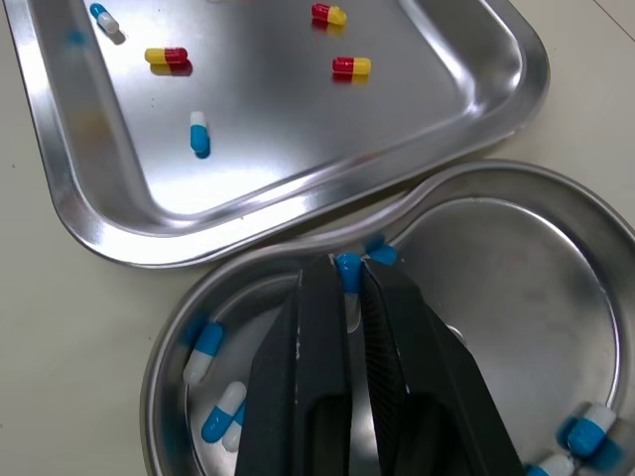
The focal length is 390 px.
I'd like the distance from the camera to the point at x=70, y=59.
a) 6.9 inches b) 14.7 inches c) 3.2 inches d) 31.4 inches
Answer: a
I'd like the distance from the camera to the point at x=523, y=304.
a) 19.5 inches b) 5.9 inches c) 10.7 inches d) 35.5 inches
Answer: b
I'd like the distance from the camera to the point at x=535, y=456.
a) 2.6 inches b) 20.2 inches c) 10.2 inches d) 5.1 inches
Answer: d
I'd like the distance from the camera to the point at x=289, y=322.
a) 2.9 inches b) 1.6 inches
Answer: a
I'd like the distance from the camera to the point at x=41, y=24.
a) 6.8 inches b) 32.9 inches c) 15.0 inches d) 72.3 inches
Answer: a
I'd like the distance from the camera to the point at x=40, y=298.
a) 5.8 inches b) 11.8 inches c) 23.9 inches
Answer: a
